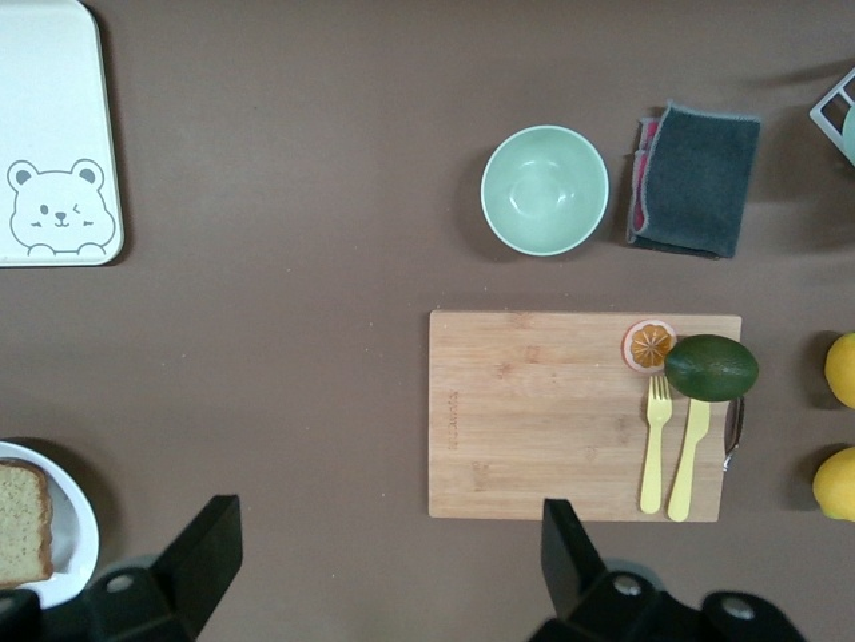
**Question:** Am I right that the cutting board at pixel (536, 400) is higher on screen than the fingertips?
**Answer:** yes

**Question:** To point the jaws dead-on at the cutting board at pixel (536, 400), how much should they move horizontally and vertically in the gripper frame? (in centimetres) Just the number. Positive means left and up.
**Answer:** -13.0, -7.0

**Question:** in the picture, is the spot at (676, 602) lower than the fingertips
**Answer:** yes

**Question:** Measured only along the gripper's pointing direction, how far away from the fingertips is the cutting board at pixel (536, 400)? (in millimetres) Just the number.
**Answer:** 393

